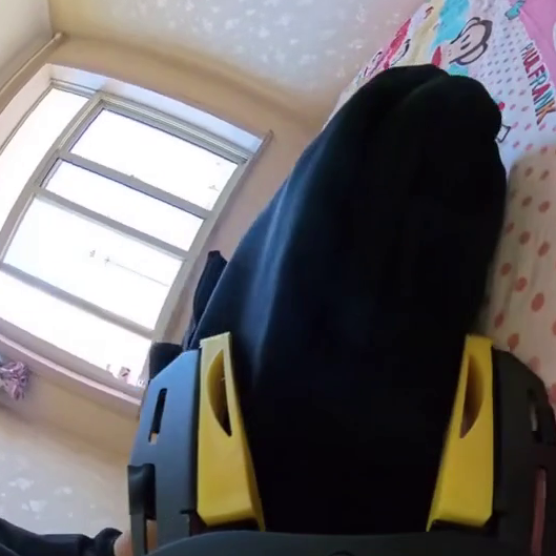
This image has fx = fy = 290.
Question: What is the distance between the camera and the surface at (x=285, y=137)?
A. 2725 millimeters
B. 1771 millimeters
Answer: B. 1771 millimeters

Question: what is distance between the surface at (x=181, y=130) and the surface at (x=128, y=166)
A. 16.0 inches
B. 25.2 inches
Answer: A. 16.0 inches

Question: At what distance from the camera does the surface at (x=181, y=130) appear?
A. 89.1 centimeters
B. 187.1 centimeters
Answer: B. 187.1 centimeters

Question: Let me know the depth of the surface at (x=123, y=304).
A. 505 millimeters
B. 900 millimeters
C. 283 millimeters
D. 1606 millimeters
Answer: D. 1606 millimeters

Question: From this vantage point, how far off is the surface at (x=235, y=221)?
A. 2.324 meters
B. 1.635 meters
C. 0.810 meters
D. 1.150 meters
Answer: B. 1.635 meters

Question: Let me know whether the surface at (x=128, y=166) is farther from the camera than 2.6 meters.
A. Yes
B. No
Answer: B. No

